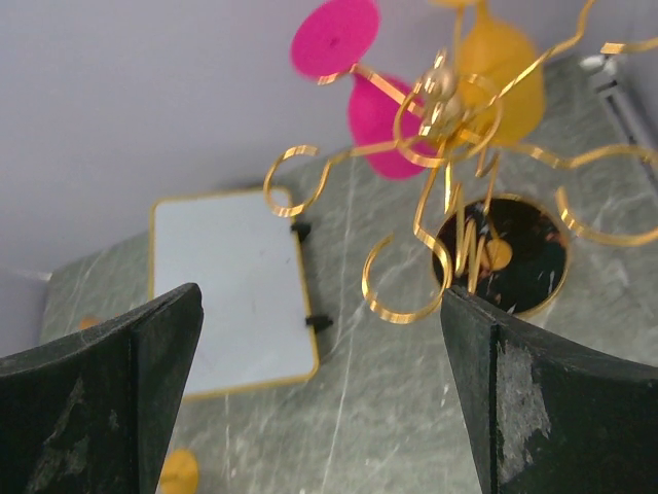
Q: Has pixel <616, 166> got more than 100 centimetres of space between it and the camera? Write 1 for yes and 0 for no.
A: 0
